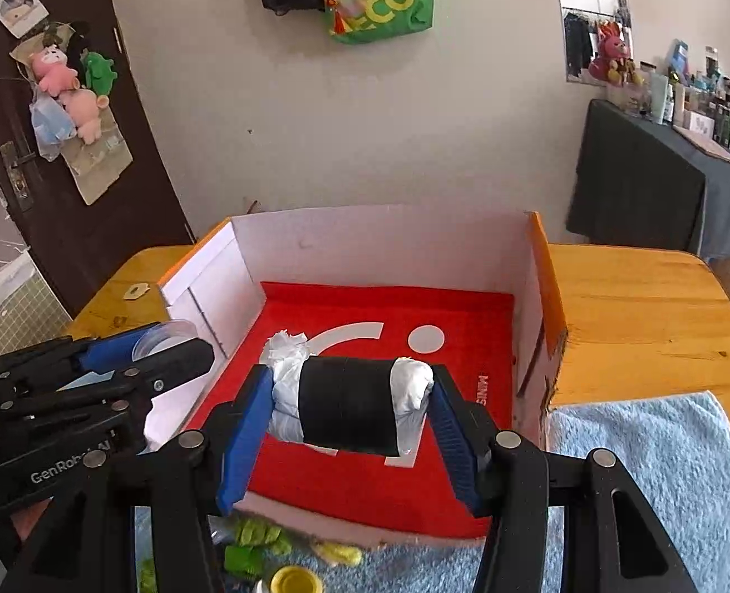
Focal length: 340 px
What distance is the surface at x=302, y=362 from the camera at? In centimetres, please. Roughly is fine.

12

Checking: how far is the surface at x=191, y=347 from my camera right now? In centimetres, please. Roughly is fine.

15

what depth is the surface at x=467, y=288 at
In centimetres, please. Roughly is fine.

30

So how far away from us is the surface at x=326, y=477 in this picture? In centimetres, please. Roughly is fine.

21

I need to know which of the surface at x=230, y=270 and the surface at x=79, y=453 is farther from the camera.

surface at x=230, y=270

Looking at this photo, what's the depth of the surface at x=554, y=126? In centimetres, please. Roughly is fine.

100

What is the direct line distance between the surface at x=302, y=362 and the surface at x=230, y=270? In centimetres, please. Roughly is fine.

24

